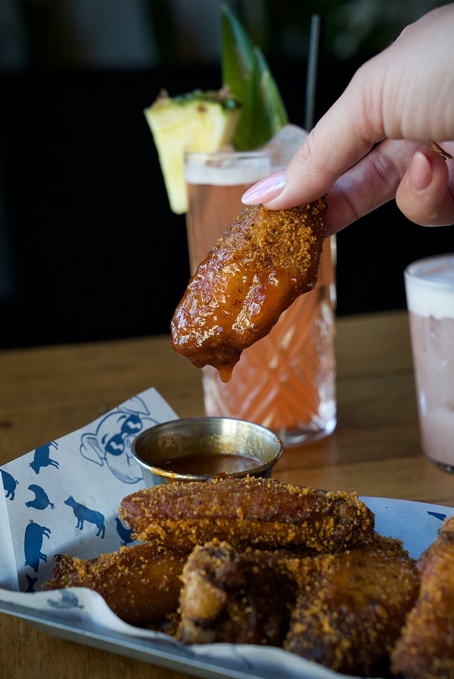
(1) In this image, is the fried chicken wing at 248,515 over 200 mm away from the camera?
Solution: Yes.
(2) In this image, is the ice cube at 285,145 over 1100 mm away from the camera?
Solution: No.
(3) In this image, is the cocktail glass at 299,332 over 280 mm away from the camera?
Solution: Yes.
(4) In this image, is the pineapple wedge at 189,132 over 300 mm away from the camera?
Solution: Yes.
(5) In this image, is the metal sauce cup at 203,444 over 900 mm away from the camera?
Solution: No.
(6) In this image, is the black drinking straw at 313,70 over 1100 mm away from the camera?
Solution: No.
